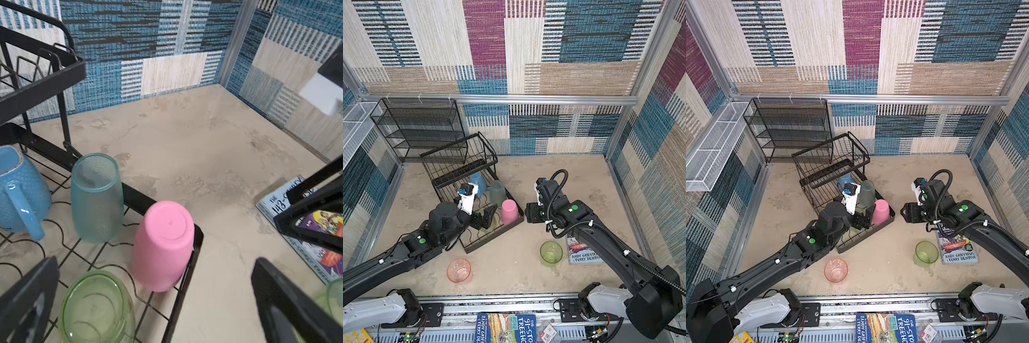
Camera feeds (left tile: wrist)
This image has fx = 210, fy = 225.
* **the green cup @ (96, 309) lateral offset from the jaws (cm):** left 5.3
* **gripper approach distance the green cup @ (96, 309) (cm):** 4.5
